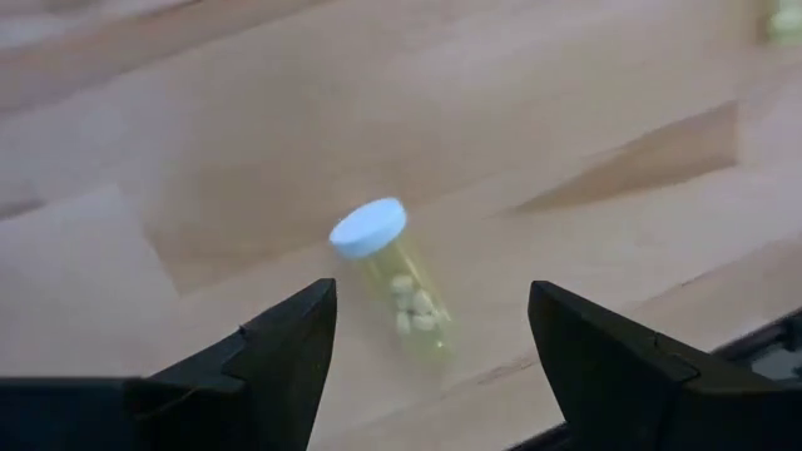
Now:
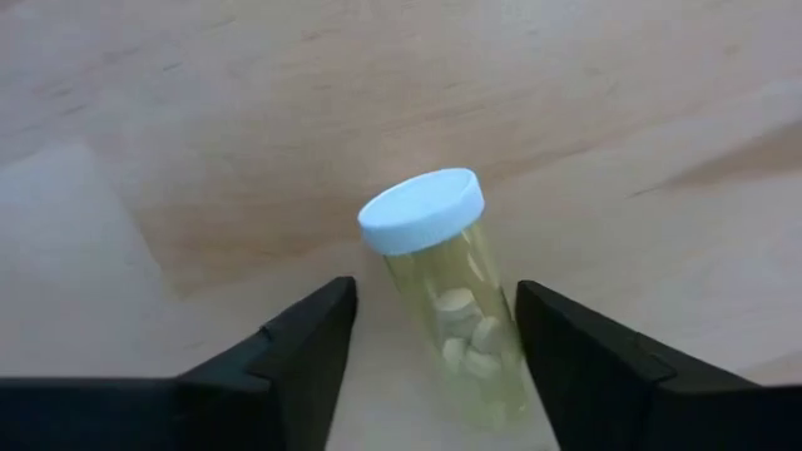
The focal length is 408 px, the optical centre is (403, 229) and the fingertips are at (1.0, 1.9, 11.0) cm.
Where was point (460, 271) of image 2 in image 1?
[400, 264]
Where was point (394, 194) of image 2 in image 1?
[352, 219]
